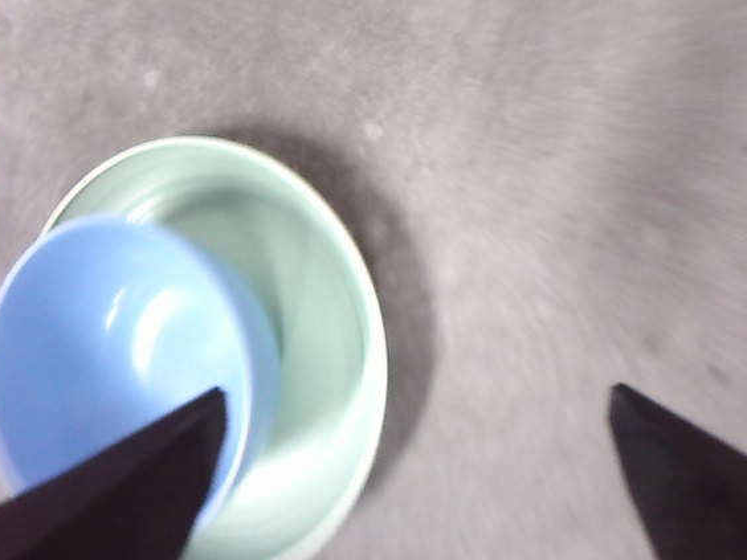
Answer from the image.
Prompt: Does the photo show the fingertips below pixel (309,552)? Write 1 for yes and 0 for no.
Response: 0

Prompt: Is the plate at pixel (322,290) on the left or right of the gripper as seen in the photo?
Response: left

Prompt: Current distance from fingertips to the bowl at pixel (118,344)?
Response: 21.7 centimeters

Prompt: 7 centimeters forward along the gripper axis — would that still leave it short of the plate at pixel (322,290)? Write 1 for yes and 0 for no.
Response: 1

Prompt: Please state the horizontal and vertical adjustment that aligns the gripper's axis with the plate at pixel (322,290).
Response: 4.3 centimeters to the left, then 3.4 centimeters down

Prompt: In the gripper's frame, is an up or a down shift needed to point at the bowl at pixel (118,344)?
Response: down

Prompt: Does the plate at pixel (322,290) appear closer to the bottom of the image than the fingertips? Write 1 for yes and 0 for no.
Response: 0

